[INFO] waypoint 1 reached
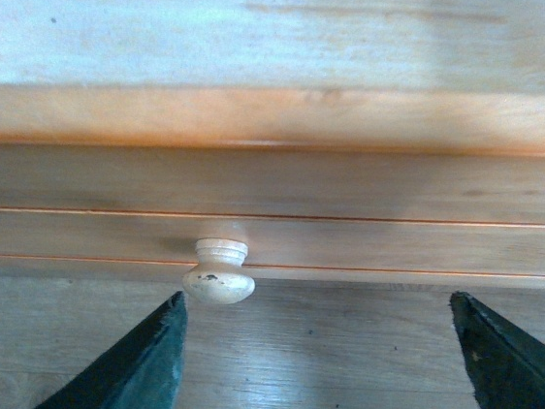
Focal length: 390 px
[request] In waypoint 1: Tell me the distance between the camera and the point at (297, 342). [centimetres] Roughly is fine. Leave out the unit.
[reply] 46
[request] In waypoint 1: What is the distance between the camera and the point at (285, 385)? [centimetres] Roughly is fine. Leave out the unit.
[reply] 44
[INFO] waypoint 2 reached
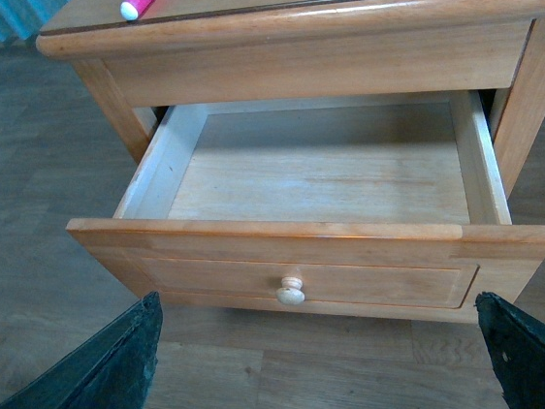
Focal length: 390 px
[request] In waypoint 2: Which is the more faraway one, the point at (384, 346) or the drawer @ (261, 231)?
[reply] point at (384, 346)
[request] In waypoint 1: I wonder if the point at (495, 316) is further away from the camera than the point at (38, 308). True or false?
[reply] false
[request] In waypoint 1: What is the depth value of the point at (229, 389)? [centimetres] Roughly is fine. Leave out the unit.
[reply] 45
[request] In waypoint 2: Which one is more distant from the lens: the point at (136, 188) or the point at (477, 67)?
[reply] point at (136, 188)
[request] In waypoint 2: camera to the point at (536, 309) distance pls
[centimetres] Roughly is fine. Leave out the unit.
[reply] 58
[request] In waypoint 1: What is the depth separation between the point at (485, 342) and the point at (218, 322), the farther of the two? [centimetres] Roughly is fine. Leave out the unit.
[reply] 40
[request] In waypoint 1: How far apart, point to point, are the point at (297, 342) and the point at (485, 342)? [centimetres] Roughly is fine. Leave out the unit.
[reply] 40
